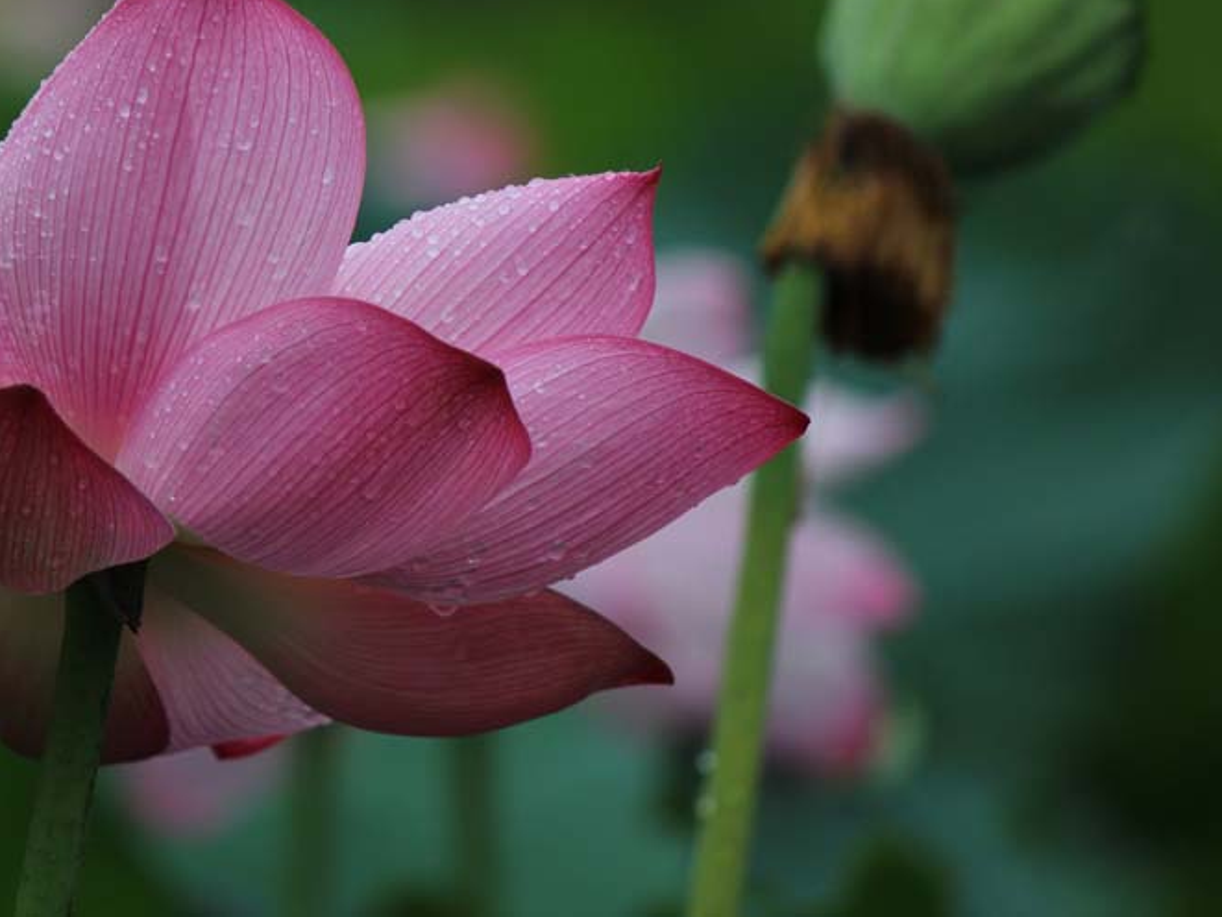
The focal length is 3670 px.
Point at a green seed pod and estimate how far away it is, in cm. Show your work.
Pixel: (980, 23)
Edges: (829, 15), (1139, 30)
Apparent size = √((1139 - 829)² + (30 - 15)²) = 310 px
Real size ≈ 5.5 cm
Distance = focal length · real size / apparent size = 3670 · 5.5 / 310 = 65.1 cm
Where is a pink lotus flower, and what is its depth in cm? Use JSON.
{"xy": [139, 402], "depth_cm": 52.6}
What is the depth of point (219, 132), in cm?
52.2
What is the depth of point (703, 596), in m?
0.86
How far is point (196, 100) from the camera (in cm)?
52.1
